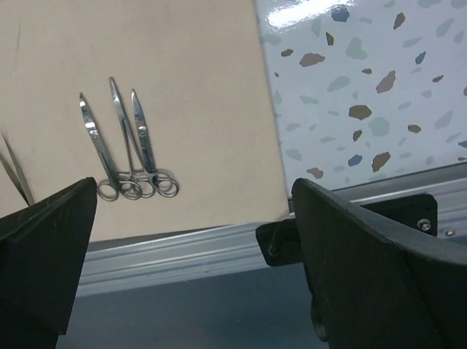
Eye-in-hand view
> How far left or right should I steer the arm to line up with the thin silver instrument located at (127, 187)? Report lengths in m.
0.079 m left
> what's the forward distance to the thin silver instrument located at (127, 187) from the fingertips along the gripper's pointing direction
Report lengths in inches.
About 5.2 in
